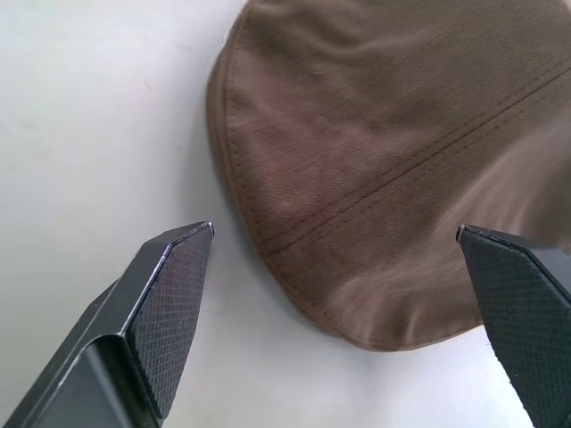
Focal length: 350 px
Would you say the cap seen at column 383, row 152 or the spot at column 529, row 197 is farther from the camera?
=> spot at column 529, row 197
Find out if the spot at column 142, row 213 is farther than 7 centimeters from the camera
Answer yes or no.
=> yes
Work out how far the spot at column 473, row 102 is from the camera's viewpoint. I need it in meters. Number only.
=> 0.127
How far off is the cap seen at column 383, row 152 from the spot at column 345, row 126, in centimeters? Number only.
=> 1.5
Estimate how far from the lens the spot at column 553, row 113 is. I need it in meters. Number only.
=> 0.135
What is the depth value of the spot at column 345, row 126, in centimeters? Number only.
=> 11.3
